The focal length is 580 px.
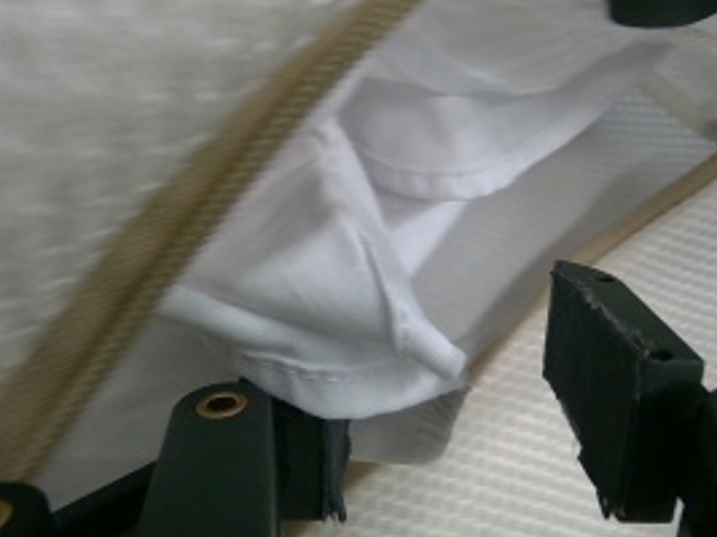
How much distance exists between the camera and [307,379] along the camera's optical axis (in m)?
0.080

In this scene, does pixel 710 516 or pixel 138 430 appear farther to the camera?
pixel 138 430

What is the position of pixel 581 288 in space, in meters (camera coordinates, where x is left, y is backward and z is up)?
(-0.037, -0.093, -0.003)

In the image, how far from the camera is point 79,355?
0.072m

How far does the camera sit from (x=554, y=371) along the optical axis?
0.330 ft

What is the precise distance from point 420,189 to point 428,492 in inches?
3.49

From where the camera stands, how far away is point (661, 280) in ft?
0.601

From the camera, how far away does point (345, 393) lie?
80 mm

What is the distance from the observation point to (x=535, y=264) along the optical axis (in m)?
0.185

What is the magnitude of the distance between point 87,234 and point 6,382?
0.074ft

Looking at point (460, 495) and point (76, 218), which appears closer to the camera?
point (76, 218)

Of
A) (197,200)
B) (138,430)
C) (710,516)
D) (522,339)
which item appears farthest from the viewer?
(522,339)

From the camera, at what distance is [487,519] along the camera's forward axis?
13.8cm

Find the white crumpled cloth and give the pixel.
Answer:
[358, 275]

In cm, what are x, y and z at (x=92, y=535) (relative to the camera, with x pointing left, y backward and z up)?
(3.0, -6.9, -3.1)

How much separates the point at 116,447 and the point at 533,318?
0.357 ft

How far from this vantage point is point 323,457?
0.267 ft

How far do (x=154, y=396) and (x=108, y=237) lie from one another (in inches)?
1.70
